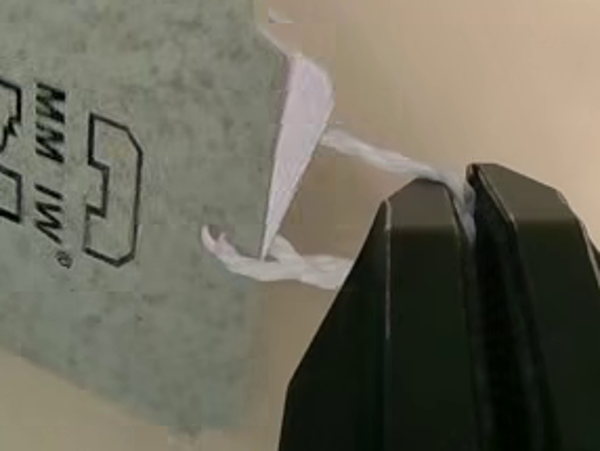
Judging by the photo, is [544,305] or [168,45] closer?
[544,305]

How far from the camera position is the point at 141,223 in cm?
11.1

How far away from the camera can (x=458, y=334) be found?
0.066 m

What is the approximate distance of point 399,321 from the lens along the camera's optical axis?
67mm

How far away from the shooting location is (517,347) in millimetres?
66

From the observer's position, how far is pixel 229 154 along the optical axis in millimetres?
103

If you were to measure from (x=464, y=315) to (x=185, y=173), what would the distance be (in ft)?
0.162

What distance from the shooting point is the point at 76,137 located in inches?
4.37

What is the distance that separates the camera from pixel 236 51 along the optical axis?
9.9 centimetres

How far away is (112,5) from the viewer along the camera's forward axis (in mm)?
106

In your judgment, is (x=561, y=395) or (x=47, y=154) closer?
(x=561, y=395)

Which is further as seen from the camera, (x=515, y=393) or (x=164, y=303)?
(x=164, y=303)

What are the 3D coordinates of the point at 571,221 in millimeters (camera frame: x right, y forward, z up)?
(25, 75, 0)

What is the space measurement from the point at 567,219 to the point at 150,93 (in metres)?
0.056

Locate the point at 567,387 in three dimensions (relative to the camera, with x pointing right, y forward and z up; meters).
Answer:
(0.019, 0.060, -0.012)

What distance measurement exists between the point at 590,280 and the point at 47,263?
0.081 metres

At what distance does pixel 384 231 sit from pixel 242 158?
0.031m

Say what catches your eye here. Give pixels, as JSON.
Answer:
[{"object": "thin white string", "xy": [389, 160]}]
